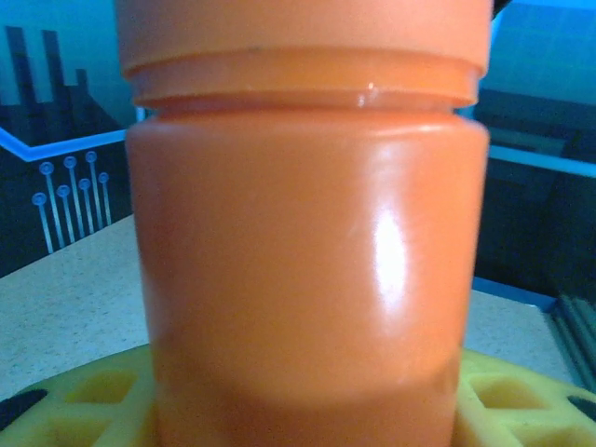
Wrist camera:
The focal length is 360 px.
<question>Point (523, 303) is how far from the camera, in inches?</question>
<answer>I'd estimate 23.0 inches.</answer>
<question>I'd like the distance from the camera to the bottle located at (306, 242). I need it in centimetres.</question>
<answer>Estimated at 4.5 centimetres.</answer>
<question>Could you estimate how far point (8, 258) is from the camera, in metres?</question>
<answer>Roughly 0.468 metres from the viewpoint.</answer>
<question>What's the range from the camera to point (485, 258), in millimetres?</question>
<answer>612 millimetres, roughly.</answer>
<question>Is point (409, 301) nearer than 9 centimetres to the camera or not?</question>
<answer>Yes.</answer>
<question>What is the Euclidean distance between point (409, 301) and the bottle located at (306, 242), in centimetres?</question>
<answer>Roughly 1.7 centimetres in a straight line.</answer>
